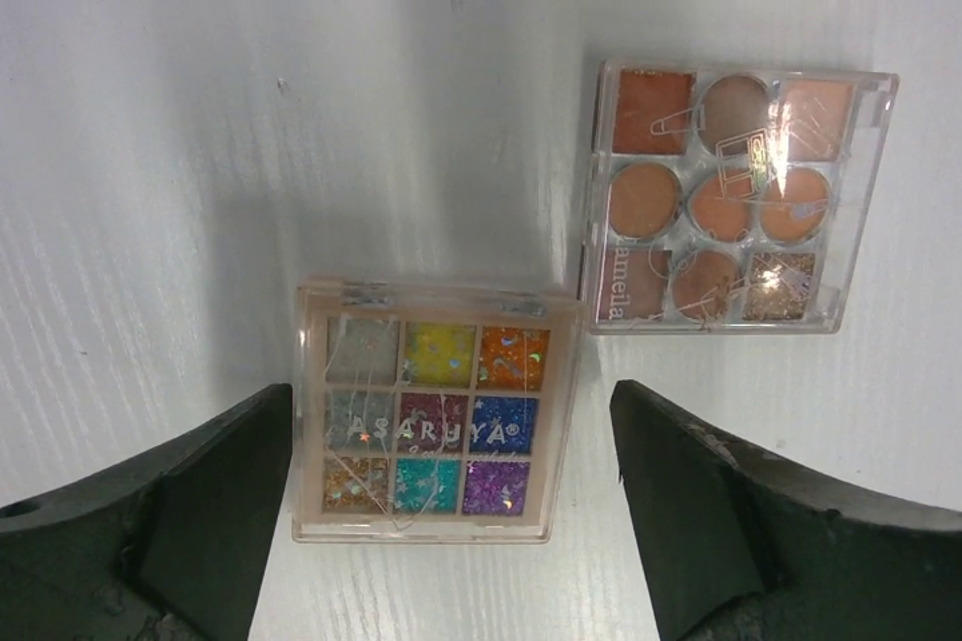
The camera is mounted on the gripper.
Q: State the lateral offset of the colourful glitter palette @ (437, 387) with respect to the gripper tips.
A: Close to 4 millimeters left.
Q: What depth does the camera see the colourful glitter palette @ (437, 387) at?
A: Around 151 millimeters.
